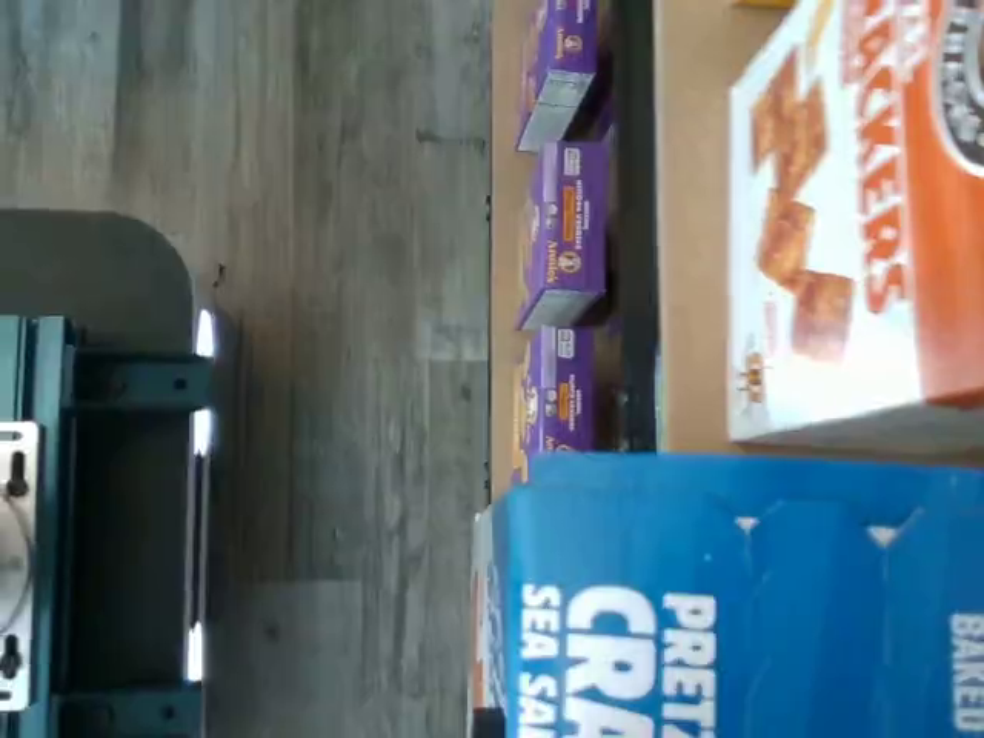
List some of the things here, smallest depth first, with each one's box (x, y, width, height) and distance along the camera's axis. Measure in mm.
orange white cracker box: [727, 0, 257, 452]; 250 mm
purple snack box: [514, 327, 81, 156]; 806 mm
purple snack box: [517, 141, 92, 188]; 822 mm
purple snack box: [517, 0, 81, 151]; 850 mm

